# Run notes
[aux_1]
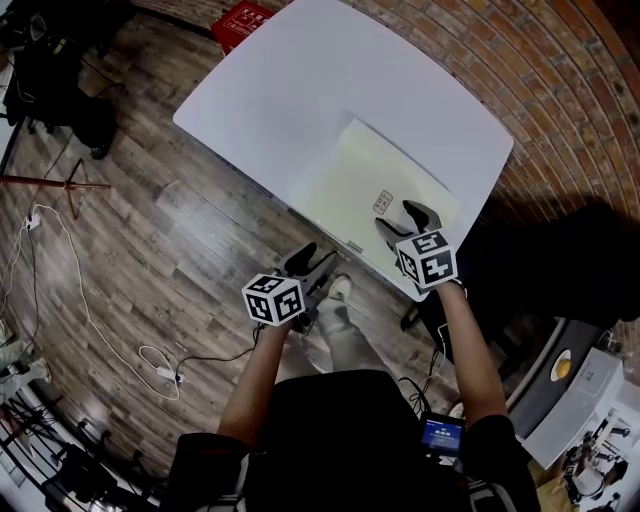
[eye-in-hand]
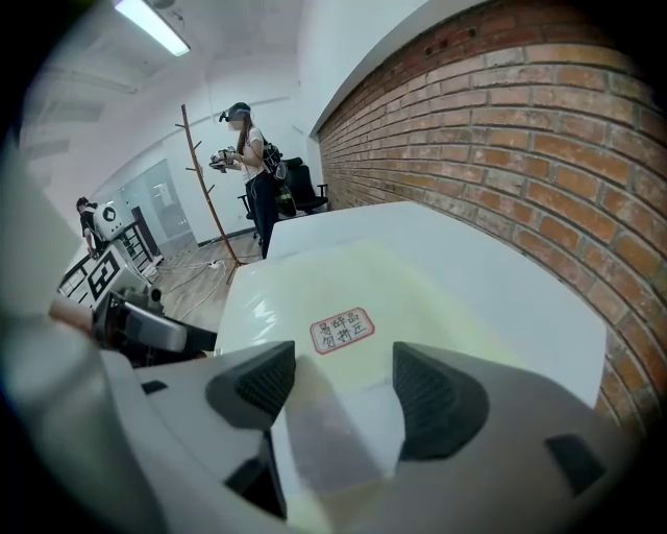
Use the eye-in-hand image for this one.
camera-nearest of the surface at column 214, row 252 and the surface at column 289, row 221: surface at column 289, row 221
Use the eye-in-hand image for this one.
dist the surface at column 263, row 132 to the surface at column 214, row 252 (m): 2.1
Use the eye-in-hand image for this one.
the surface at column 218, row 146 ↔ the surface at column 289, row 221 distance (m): 2.8
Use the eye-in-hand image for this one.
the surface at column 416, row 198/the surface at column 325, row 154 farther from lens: surface at column 325, row 154
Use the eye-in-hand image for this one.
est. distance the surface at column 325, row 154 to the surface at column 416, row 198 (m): 1.9
